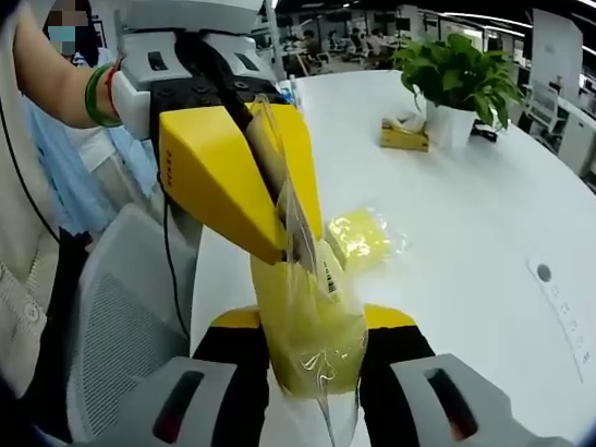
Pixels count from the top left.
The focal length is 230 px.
Which has more distance from the camera: pixel (319, 44) or pixel (459, 341)?
=> Pixel (319, 44)
Which has more distance from the camera: pixel (246, 303) or pixel (128, 164)?
=> Pixel (128, 164)
Which has more distance from the camera: pixel (416, 221) or pixel (394, 361)?
=> Pixel (416, 221)
For this image, determine the depth of pixel (399, 169).
=> Approximately 19.2 inches
Not the pixel distance, the real one: how far is pixel (128, 164) from pixel (399, 169)?
=> Approximately 32.6 inches
For the log: distance between pixel (459, 341) and pixel (246, 303)?
=> Approximately 12.1 inches
